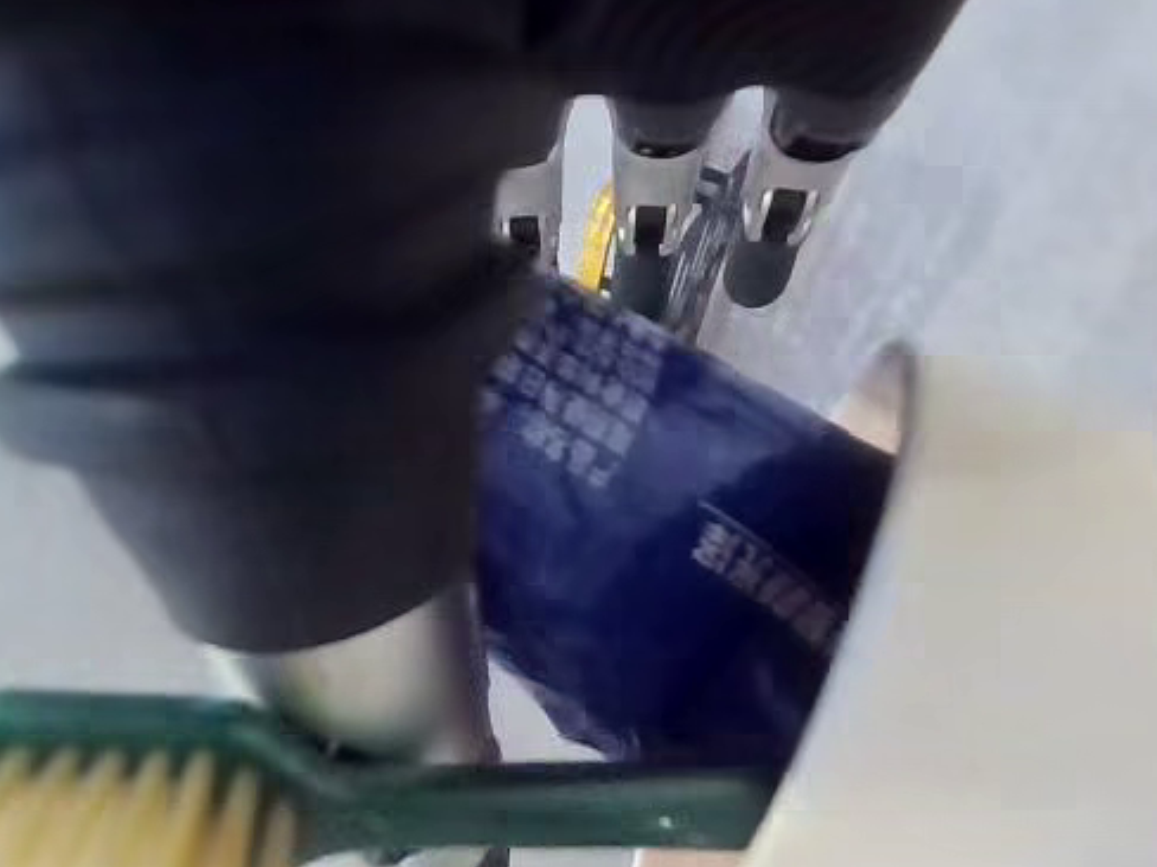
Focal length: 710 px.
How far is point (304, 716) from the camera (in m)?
0.071
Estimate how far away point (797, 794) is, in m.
0.067
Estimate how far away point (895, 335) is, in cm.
41.8
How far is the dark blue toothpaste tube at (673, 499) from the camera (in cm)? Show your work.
Real span ≈ 5.6 cm
Edge pixels: (557, 731), (737, 373)
Span in the image = √((737 - 557)² + (731 - 373)²) = 401 px
Depth = focal length × real span / span in the image = 710 × 5.6 / 401 = 9.9 cm
